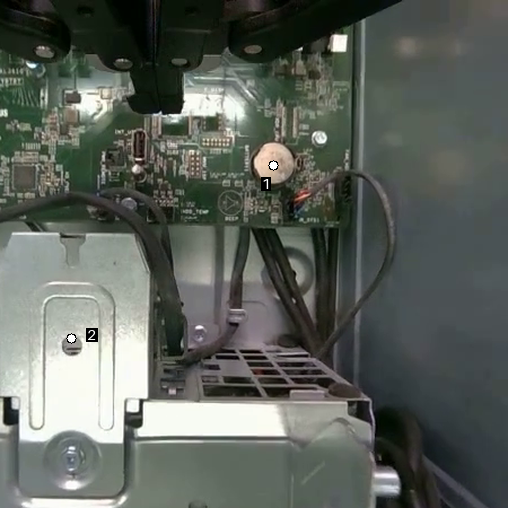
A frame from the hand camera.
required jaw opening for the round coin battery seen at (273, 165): 2 centimeters.
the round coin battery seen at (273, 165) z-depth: 22 centimeters.
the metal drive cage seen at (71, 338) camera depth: 14 centimeters.
